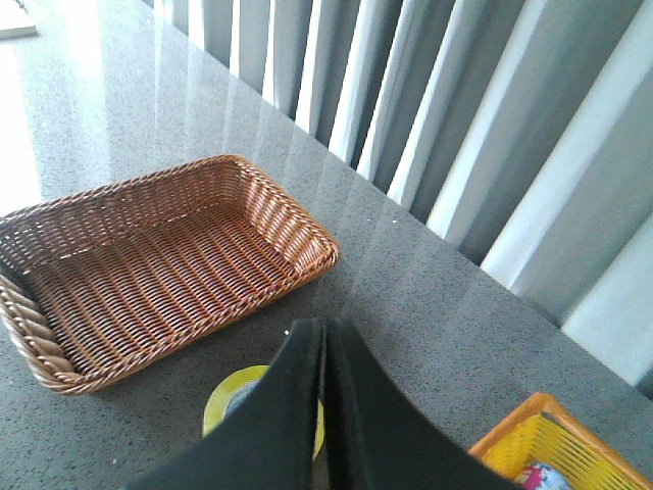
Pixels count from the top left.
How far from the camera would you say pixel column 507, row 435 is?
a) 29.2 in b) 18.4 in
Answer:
b
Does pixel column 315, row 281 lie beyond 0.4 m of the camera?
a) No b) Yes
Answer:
b
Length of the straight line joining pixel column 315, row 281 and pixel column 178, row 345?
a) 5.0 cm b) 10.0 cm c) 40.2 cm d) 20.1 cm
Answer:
d
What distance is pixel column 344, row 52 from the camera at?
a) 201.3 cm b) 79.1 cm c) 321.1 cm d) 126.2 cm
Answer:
b
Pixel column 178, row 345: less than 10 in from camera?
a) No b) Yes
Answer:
a
